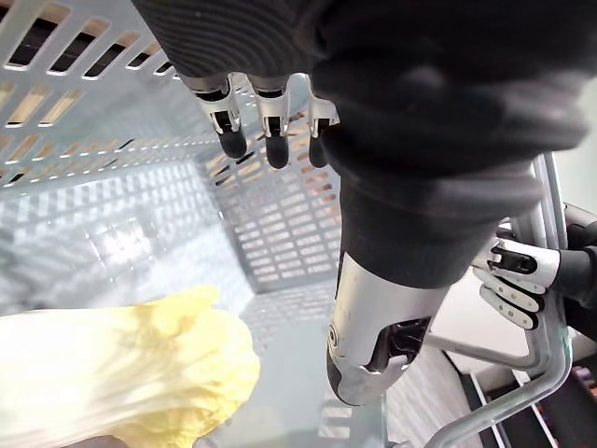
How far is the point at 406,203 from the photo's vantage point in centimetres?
6.0

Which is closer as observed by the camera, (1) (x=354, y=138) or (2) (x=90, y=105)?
(1) (x=354, y=138)

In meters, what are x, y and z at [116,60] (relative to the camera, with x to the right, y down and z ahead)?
(-0.095, -0.086, 0.140)

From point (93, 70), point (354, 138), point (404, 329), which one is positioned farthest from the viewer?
point (93, 70)

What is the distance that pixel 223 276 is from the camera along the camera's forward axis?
39.4cm

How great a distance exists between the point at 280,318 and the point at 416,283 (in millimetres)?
307

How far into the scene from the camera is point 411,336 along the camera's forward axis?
0.09m

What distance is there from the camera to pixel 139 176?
12.84 inches

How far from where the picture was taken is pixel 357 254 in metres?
0.08

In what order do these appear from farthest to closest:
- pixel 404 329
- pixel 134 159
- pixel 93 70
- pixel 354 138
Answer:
pixel 134 159, pixel 93 70, pixel 404 329, pixel 354 138

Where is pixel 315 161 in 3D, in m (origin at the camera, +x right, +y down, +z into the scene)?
(0.006, -0.047, 0.186)

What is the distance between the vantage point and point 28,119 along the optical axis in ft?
0.49

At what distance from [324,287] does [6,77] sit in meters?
0.35

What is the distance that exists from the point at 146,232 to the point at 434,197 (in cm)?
33.7

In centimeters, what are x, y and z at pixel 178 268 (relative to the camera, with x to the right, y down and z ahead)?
(-15.6, 4.4, 34.5)

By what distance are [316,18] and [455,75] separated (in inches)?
1.12

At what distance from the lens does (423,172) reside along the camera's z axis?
5.8 centimetres

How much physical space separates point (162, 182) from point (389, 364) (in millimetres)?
342

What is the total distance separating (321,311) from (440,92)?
1.054 feet

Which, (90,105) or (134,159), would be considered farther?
(134,159)

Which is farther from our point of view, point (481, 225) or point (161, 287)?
point (161, 287)

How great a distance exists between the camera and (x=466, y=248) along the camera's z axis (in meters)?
0.07

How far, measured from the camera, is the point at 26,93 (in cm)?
13.1
